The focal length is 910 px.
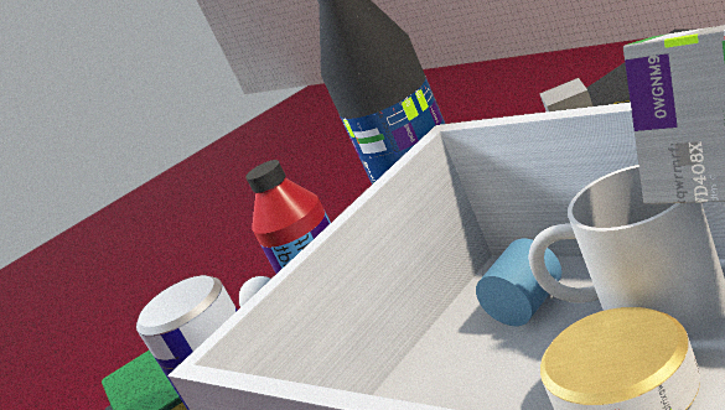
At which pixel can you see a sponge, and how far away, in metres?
[146,405], 0.710 metres

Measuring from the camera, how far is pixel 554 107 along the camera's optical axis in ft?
2.88

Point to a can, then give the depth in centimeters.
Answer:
(621, 373), 50.0 centimeters

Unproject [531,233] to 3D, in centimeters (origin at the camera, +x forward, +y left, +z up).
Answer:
(70.6, -13.0, -2.2)

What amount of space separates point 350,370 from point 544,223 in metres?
0.19

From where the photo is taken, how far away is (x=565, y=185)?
65.9 centimetres

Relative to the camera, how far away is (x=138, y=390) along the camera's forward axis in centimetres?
73.8

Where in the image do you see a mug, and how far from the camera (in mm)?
(638, 254), 537 mm

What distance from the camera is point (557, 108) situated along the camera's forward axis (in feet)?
2.88

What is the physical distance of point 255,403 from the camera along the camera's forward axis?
48.6cm

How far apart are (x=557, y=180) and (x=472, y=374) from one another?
15.5 centimetres

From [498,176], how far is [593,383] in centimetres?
22.6

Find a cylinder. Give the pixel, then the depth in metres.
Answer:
[514, 285], 0.621 metres

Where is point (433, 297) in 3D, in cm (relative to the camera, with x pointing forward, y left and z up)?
(69.3, -5.4, -7.1)

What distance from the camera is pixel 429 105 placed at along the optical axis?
726 mm

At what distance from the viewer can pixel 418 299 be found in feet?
2.23

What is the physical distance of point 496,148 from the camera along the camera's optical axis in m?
0.68

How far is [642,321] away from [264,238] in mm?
323
